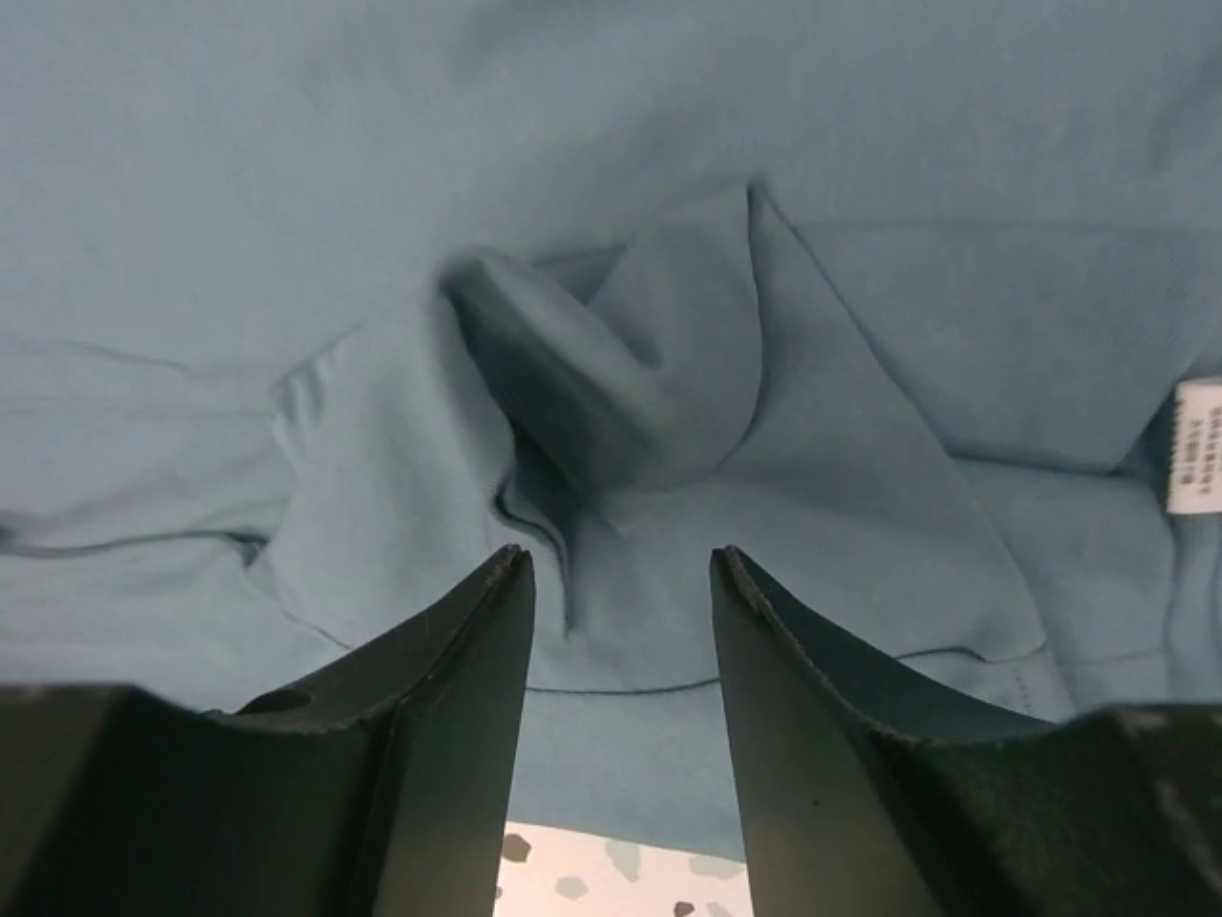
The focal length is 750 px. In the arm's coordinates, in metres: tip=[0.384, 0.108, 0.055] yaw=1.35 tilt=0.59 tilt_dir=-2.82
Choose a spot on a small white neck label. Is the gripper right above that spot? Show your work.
Small white neck label: at (1194, 491)
Where the gripper would land: (675, 485)
Error right in the image: about 0.105 m
Error up in the image: about 0.014 m
Image right, in the arm's axes = (cos(yaw), sin(yaw)) = (cos(1.35), sin(1.35)) = (0.219, 0.976)
Image up, in the arm's axes = (-sin(yaw), cos(yaw)) = (-0.976, 0.219)
Move = error right * image right + error up * image up = 0.105 * (0.219, 0.976) + 0.014 * (-0.976, 0.219) = (0.009, 0.106) m
Goal = tip + move = (0.384, 0.108) + (0.009, 0.106) = (0.393, 0.214) m
Length of the move = sqrt(0.009^2 + 0.106^2) = 0.106 m
Lined up (within 0.02 m)? 0.106 >= 0.02, so no
